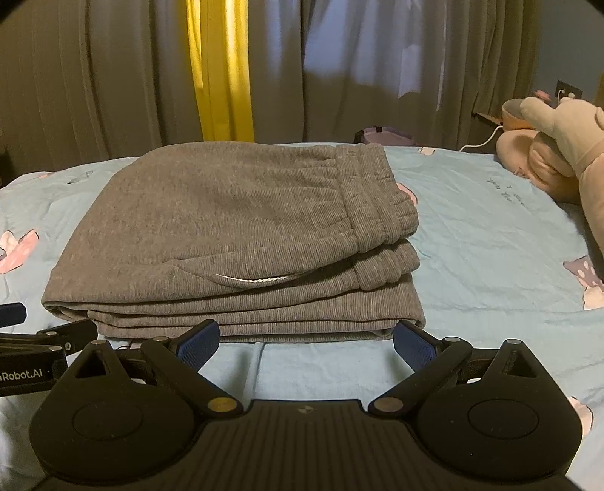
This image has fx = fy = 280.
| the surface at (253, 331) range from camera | 0.18 m. |
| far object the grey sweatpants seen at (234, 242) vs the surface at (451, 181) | The surface at (451, 181). |
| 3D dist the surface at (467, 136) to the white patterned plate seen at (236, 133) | Not in view. |
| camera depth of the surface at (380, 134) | 1.08 m. |
